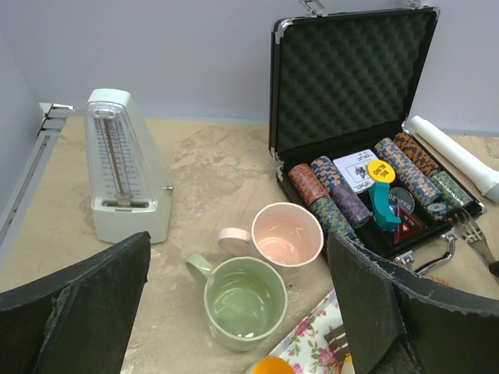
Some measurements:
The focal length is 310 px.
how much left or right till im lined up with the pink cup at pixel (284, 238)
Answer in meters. right by 0.053m
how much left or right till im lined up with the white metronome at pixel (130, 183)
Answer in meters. left by 0.138m
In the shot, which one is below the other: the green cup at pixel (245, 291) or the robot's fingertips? the green cup at pixel (245, 291)
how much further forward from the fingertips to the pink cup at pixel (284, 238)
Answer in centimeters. around 15.7cm
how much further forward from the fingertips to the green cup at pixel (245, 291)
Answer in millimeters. around 81mm
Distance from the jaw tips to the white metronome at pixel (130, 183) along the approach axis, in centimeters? around 16.6cm
